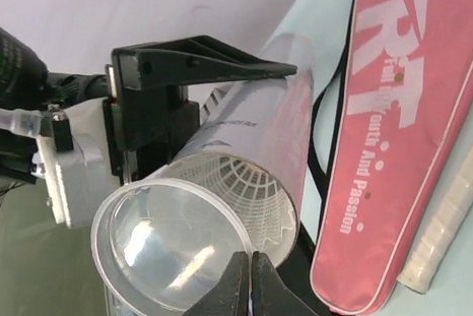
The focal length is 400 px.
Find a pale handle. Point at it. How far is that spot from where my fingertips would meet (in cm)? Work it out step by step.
Where the fingertips would meet: at (252, 256), depth: about 14.9 cm
Pale handle: at (418, 272), depth: about 39.7 cm
Forward = object depth - fingertip depth = 39.7 - 14.9 = 24.8 cm
Right of the fingertips: about 16.5 cm
Down from the fingertips: about 4.4 cm
Straight-line distance = sqrt(forward^2 + right^2 + down^2) = sqrt(24.8^2 + 16.5^2 + 4.4^2) = 30.1 cm
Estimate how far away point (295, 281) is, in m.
0.542
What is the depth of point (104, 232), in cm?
16.8
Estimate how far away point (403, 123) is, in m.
0.460
